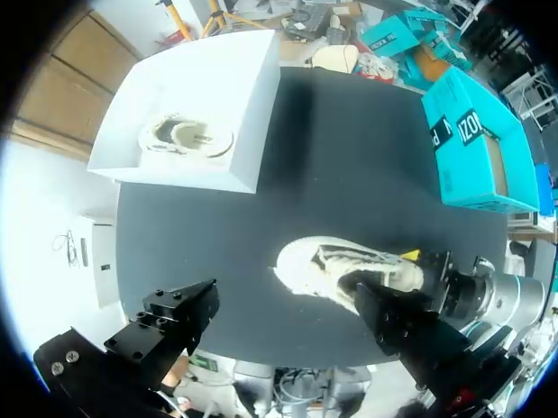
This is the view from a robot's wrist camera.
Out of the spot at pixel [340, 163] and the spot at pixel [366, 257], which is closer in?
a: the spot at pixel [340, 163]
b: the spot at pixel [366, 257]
b: the spot at pixel [366, 257]
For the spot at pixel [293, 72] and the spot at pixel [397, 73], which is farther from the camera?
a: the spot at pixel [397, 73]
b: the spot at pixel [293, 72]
a: the spot at pixel [397, 73]
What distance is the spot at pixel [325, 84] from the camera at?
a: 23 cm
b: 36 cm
b: 36 cm
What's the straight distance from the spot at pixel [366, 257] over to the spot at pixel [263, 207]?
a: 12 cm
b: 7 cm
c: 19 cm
c: 19 cm
